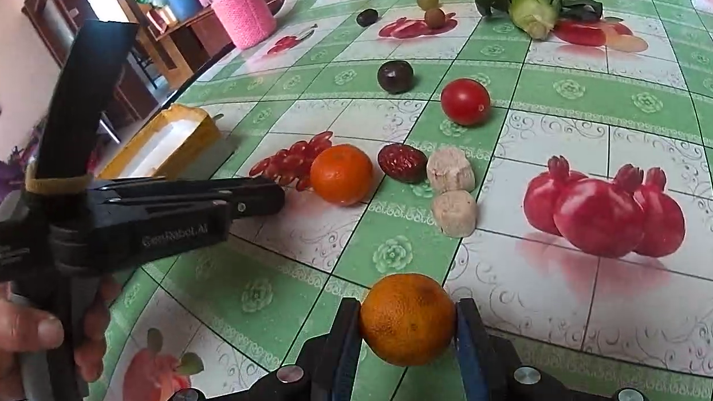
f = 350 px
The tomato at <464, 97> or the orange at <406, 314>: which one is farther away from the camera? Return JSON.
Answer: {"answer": "tomato"}
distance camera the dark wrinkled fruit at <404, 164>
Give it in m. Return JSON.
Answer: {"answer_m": 0.189}
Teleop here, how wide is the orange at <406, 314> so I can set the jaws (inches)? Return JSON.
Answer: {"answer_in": 1.2}
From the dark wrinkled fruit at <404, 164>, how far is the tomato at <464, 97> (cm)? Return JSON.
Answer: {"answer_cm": 5.6}
